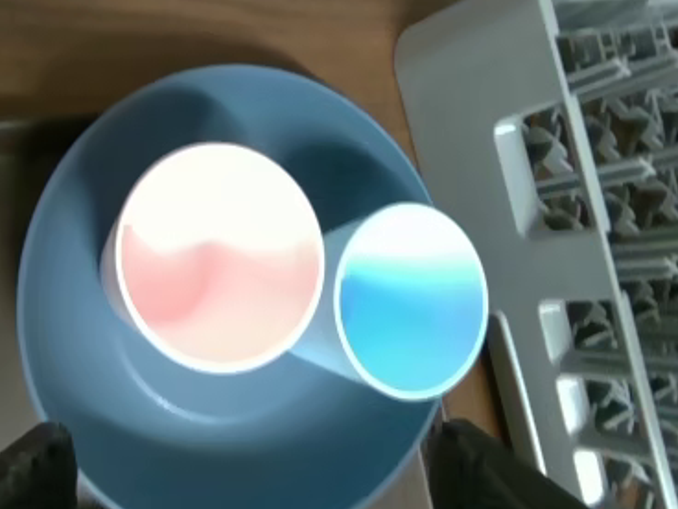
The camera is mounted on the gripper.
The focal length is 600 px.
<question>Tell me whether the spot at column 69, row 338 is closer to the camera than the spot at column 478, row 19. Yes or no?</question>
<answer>Yes</answer>
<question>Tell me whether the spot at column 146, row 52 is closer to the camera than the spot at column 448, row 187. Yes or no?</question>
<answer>Yes</answer>
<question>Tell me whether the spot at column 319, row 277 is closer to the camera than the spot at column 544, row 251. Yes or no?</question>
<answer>Yes</answer>
